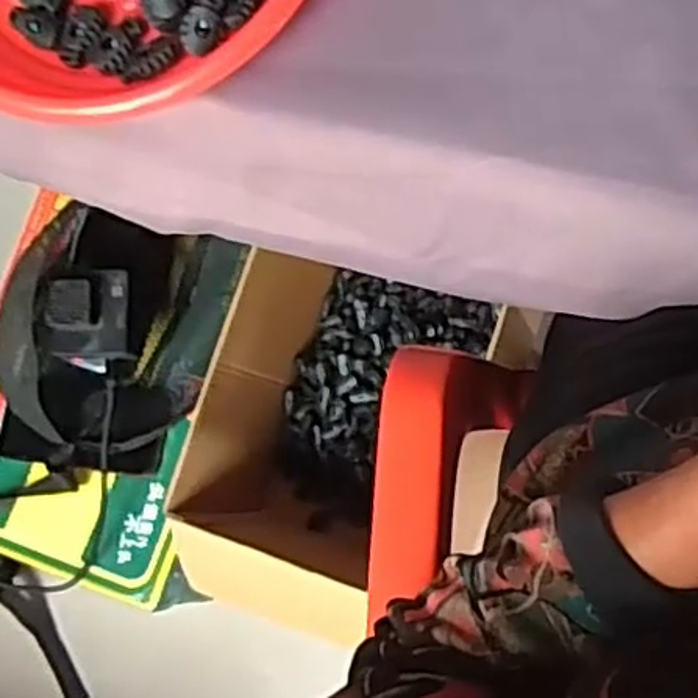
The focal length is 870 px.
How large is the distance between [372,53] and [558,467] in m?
0.21

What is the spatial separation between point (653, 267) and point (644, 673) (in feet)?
0.61

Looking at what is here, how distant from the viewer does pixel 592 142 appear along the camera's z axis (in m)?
0.37

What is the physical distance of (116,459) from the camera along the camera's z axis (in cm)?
86.9

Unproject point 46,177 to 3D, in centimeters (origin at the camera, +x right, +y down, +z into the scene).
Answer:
(-15.4, -9.0, 52.8)

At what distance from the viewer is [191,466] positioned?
822 millimetres

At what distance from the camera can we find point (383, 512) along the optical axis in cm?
40.6

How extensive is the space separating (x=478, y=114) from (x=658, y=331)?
0.14 m

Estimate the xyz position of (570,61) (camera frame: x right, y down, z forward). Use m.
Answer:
(0.098, -0.124, 0.375)

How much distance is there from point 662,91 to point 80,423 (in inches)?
27.78

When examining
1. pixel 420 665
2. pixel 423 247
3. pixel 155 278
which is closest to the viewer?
pixel 420 665

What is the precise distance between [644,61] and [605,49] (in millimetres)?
18

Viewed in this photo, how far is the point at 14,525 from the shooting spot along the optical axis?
0.94 metres

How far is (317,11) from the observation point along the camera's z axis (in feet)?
1.34

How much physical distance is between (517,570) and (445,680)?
43 millimetres

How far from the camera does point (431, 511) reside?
0.40 metres

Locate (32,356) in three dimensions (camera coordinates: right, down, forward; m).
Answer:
(-0.282, 0.012, 0.906)

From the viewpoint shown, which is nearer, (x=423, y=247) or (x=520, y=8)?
(x=520, y=8)

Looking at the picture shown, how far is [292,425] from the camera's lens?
3.092 ft

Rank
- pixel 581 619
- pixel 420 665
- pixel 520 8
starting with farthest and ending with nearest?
pixel 520 8
pixel 420 665
pixel 581 619

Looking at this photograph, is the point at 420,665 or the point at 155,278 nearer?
the point at 420,665

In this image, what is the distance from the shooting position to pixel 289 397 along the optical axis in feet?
3.10

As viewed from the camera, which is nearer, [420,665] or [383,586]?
[420,665]
